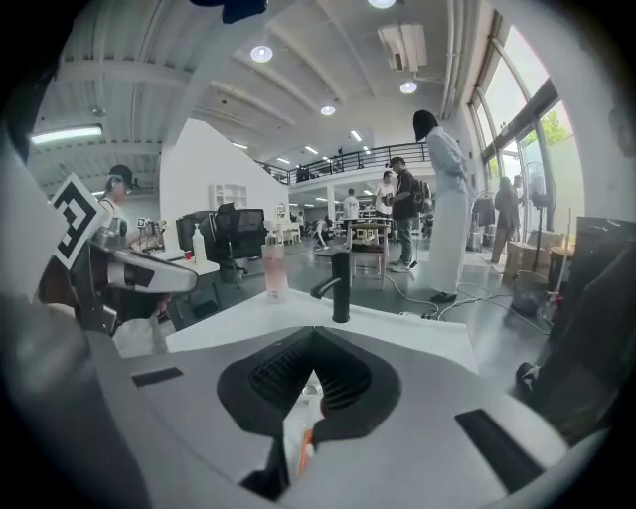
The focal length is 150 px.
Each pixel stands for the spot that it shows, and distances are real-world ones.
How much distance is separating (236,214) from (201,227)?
31.81 inches

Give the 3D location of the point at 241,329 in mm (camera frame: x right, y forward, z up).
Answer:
(-193, 337, -196)

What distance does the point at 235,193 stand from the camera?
362.1cm

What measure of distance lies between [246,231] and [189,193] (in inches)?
86.00

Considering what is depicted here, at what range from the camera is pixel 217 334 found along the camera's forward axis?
1.013 ft

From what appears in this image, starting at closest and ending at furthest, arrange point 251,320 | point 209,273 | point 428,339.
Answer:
point 428,339
point 251,320
point 209,273

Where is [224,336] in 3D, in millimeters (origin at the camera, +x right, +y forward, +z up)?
(-227, 304, -204)

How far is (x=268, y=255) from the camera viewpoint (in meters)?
0.437

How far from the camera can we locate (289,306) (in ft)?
1.452

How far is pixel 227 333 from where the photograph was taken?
31.7 centimetres

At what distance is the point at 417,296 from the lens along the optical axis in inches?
52.33

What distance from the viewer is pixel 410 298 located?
51.73 inches

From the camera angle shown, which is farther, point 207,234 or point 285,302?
point 207,234

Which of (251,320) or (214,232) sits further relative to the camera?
(214,232)

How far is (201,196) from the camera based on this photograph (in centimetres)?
285.5

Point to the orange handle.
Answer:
[308, 437]

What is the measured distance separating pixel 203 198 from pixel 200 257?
2.928 meters

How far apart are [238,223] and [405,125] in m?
5.708
